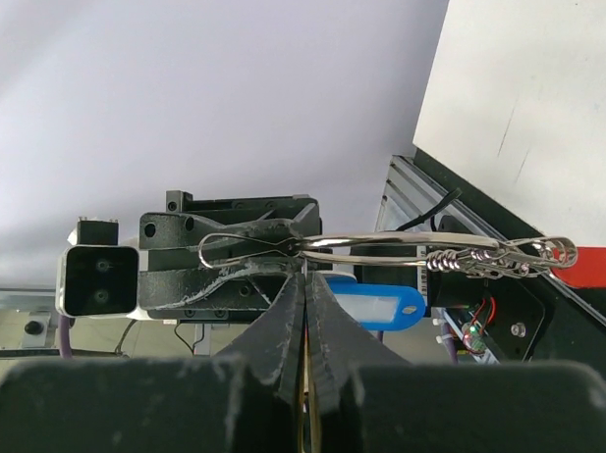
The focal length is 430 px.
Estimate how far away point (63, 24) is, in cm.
54.4
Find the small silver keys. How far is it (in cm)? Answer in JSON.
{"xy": [482, 261], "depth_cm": 17.3}
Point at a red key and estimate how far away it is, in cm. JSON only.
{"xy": [595, 267], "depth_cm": 17.5}
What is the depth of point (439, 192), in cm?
55.7
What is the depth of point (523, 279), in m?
0.394
